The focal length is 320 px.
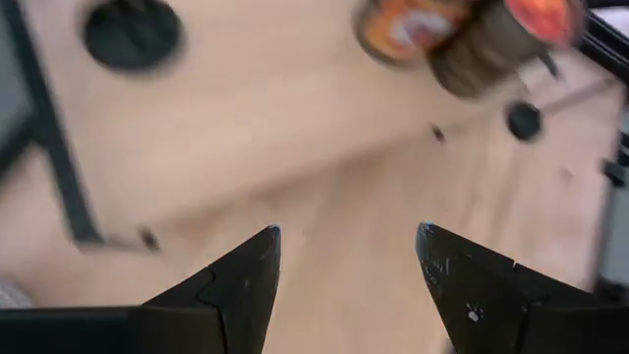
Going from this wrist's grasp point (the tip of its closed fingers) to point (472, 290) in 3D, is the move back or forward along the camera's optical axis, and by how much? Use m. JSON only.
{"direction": "back", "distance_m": 0.035}

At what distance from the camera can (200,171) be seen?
0.226 meters

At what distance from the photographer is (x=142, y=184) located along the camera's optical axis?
21.4cm

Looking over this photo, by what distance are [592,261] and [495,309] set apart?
577 mm

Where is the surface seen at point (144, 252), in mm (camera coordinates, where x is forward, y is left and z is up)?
(334, 181, -76)

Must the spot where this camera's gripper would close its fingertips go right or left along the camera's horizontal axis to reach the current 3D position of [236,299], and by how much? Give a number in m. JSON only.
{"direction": "left", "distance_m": 0.027}

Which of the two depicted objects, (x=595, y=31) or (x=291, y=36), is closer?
(x=291, y=36)

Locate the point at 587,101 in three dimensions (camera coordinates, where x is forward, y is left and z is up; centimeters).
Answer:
(56.3, -48.4, 14.1)

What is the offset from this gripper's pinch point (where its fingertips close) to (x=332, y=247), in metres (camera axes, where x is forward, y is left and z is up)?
(0.276, -0.009, -0.062)

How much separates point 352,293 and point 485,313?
32.6 centimetres

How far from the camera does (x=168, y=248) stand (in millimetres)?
340

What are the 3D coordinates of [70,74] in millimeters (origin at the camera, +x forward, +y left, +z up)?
(215, 168, 72)

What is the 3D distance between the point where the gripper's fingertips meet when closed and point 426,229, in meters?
0.026

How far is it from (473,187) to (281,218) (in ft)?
0.926

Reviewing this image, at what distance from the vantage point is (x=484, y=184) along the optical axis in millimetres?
465

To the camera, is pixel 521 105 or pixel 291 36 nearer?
pixel 291 36

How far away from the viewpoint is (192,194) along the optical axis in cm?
22.1

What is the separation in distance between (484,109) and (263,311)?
30.3 centimetres

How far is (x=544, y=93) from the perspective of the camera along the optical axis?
0.540 m

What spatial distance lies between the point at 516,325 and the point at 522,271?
0.046 feet

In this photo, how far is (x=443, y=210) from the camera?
1.435 ft

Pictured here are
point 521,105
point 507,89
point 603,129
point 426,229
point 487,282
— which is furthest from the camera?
point 603,129

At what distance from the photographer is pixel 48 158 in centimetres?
17.2

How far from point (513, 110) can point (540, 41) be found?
321mm

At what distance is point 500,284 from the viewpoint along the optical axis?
0.065m

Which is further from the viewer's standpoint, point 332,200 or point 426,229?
point 332,200

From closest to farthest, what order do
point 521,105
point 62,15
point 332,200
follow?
point 62,15 → point 332,200 → point 521,105
